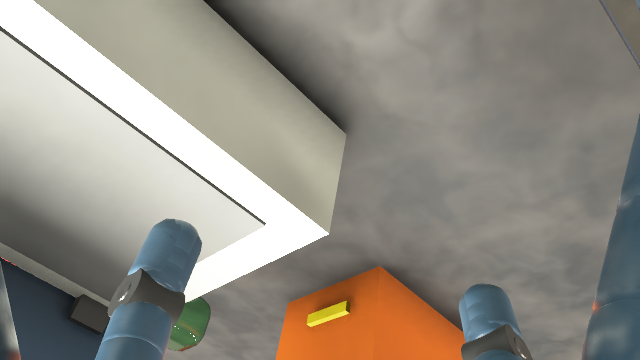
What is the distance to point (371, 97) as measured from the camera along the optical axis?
0.971 ft

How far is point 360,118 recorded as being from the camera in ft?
1.011

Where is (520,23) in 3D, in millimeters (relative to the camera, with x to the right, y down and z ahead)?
(99, -77, 251)

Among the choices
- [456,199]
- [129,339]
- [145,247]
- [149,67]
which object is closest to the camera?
[129,339]

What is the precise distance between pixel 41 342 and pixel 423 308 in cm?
28.6

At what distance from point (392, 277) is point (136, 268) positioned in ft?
0.878

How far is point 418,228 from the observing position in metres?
0.372

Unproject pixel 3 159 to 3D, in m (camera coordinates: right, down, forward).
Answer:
(-0.160, -0.010, 0.257)

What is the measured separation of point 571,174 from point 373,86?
0.137m

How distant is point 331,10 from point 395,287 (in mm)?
239

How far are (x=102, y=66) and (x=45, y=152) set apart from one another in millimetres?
69

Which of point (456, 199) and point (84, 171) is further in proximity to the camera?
point (456, 199)

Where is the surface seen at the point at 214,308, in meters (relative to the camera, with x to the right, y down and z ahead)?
(-0.104, 0.127, 0.503)

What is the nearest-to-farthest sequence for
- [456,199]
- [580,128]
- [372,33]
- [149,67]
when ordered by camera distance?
[149,67] → [372,33] → [580,128] → [456,199]

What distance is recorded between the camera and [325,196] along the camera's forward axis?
275 millimetres

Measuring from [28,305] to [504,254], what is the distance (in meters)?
0.330

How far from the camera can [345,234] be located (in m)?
0.389

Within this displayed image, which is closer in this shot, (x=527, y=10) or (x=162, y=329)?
(x=162, y=329)

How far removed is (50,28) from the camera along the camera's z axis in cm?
19.8

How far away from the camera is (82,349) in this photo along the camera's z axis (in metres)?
0.335

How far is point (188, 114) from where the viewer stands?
0.738 ft

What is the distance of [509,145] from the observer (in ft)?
1.003

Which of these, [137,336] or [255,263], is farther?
[255,263]
